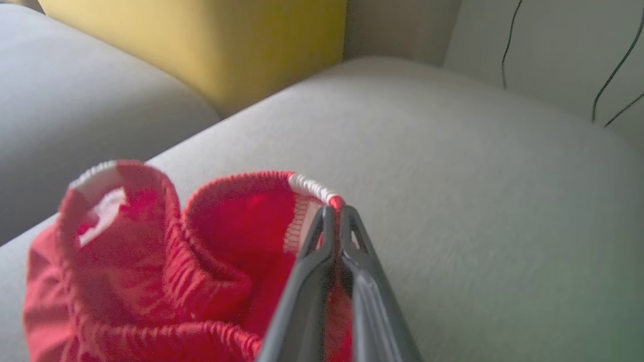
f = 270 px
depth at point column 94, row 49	58 cm.
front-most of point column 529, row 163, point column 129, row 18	Point column 529, row 163.
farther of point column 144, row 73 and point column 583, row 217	Point column 144, row 73.
